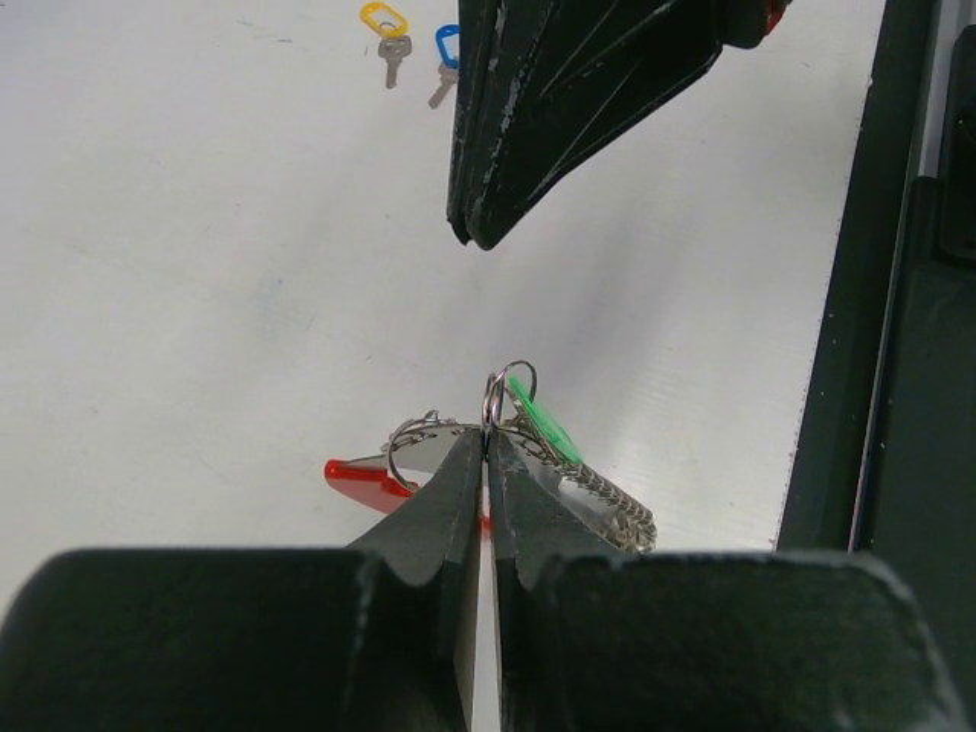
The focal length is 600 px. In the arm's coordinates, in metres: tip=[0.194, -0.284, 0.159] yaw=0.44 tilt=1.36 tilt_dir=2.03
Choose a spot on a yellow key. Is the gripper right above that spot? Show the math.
Yellow key: at (385, 28)
Going straight down, the gripper lands at: (512, 554)
Gap right in the image ≈ -0.090 m
Gap up in the image ≈ 0.384 m
Image right, in the arm's axes = (cos(yaw), sin(yaw)) = (cos(0.44), sin(0.44)) = (0.905, 0.426)
Image up, in the arm's axes = (-sin(yaw), cos(yaw)) = (-0.426, 0.905)
Move = gap right * image right + gap up * image up = -0.090 * (0.905, 0.426) + 0.384 * (-0.426, 0.905) = (-0.245, 0.309) m
Target = tip + move = (0.194, -0.284) + (-0.245, 0.309) = (-0.051, 0.025) m
Length of the move = sqrt((-0.245)^2 + 0.309^2) = 0.394 m
Lined up (within 0.02 m)? 0.394 >= 0.02, so no
